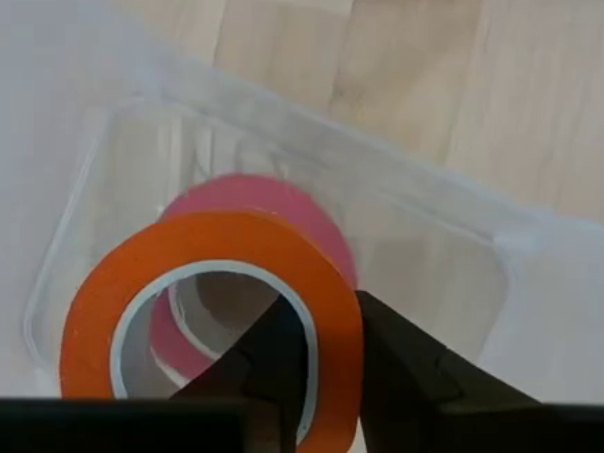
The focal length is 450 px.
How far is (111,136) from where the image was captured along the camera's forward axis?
17.0cm

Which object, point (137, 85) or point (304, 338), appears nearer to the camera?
point (304, 338)

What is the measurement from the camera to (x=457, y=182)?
176 mm

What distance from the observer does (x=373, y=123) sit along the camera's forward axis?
173mm

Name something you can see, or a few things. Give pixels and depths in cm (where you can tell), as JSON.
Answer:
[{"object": "orange tape roll", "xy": [209, 312], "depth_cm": 16.4}, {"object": "clear plastic bin", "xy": [445, 243]}, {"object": "pink roll", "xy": [265, 200]}]

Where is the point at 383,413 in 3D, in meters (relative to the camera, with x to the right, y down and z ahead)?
(0.014, 0.032, 0.077)

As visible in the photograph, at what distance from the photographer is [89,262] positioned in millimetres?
173

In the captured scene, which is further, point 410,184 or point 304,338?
point 410,184

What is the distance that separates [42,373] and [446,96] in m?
0.194

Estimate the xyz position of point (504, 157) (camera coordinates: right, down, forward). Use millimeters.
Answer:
(78, -27, 176)

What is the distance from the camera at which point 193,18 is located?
0.552ft

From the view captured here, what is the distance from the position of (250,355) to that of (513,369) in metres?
0.149

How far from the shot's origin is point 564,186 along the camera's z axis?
6.98 inches

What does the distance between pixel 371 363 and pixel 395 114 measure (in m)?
0.116

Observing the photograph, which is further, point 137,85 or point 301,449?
point 137,85

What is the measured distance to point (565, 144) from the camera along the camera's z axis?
6.94 inches

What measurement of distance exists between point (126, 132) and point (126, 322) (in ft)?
0.348

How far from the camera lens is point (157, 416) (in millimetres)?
34
